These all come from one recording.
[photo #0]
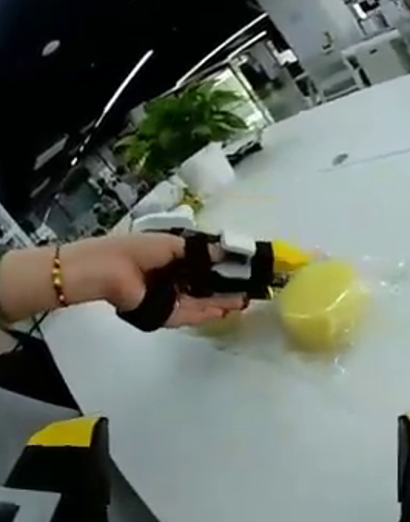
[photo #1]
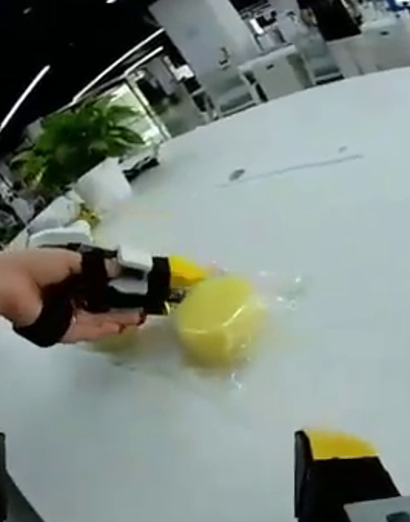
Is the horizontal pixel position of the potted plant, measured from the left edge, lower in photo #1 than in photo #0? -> Yes.
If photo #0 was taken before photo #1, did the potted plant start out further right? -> Yes.
